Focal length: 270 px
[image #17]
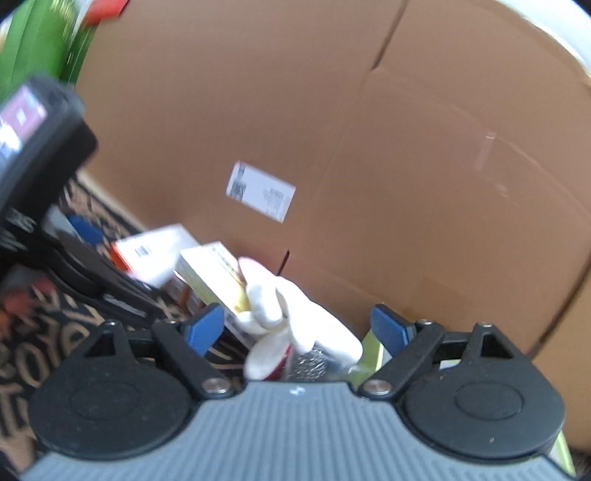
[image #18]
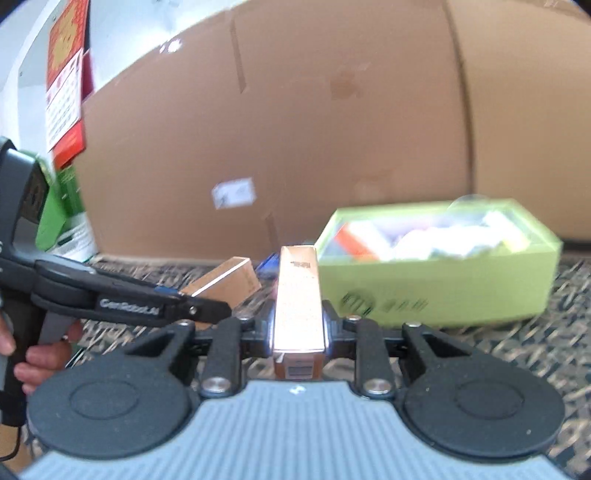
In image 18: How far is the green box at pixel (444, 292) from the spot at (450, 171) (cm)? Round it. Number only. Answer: 20
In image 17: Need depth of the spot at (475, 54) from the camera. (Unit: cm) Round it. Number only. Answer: 19
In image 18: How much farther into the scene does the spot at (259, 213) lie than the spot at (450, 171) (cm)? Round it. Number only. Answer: 12
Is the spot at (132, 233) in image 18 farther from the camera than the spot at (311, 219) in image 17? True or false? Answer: True
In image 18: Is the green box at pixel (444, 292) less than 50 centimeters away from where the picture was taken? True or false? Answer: True
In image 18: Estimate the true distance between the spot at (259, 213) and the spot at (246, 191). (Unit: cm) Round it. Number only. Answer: 4
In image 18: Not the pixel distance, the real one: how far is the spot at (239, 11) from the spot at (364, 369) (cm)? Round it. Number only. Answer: 50
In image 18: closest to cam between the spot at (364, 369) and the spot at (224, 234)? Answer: spot at (364, 369)
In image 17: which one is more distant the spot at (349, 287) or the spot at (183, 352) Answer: spot at (349, 287)
